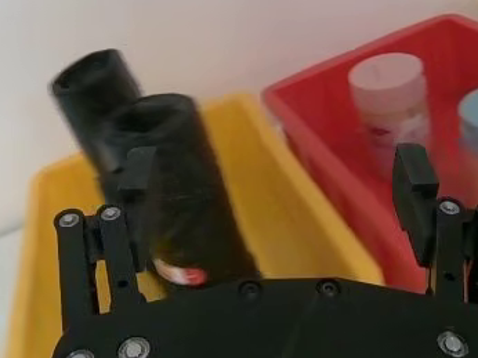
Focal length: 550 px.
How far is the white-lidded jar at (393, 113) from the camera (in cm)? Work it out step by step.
Real size ≈ 4.5 cm
Endpoints: (362, 124), (425, 103)
Apparent size = √((425 - 362)² + (124 - 103)²) = 66 px
Distance = focal length × real size / apparent size = 550 × 4.5 / 66 = 37.5 cm
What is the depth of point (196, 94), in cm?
50.0
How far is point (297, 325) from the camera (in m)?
0.11
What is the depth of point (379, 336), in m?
0.11
